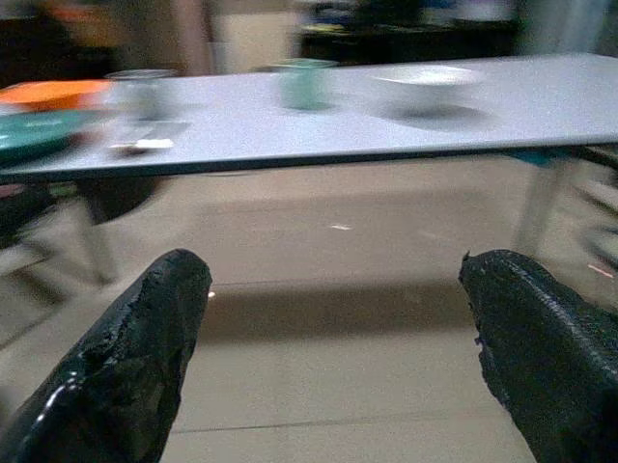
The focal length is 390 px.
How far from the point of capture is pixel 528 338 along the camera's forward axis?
7.5 cm

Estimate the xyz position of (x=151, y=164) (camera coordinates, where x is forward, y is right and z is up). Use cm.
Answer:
(52.3, -21.1, 8.5)

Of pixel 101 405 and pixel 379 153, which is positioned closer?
pixel 101 405

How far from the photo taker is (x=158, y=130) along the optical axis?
2.124 ft

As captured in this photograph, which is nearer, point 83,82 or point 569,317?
point 569,317

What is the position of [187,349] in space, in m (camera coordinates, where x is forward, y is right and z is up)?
(0.085, -0.026, -0.026)

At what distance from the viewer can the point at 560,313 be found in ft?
0.226

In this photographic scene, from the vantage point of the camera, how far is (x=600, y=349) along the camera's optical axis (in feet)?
0.200

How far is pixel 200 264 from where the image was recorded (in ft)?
0.319

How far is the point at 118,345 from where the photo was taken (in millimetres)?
62

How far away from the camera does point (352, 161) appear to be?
525mm

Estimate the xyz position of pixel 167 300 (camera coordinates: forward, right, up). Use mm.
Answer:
(77, -28, -14)

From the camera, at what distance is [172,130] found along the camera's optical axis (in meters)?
0.645

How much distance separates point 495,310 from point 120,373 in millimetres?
75

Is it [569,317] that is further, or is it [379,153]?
[379,153]

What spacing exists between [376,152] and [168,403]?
1.579 ft

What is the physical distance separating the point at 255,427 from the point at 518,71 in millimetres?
1028

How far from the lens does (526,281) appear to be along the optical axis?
7.8 centimetres

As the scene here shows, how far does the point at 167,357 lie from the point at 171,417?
1.2 centimetres

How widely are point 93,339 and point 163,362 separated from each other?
0.014m

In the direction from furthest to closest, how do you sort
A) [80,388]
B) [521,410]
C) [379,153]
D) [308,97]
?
[308,97] → [379,153] → [521,410] → [80,388]

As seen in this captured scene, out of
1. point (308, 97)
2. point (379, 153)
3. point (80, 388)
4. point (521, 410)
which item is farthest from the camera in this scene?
point (308, 97)
